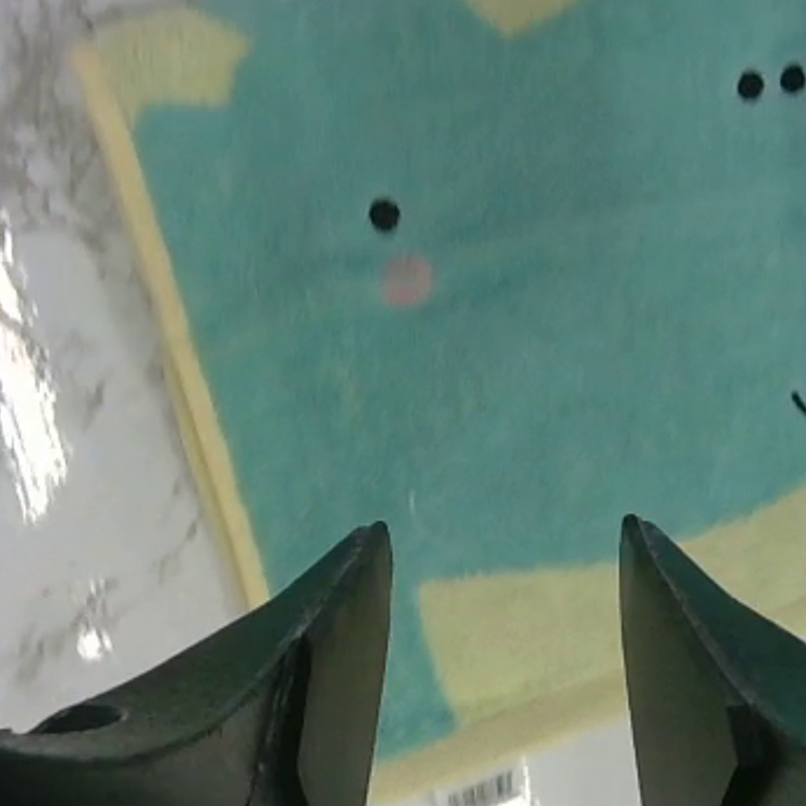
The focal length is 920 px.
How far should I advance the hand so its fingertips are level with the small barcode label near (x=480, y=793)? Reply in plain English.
Counting only the direction the gripper points, the small barcode label near (x=480, y=793) is ahead of the jaw tips by 25 mm.
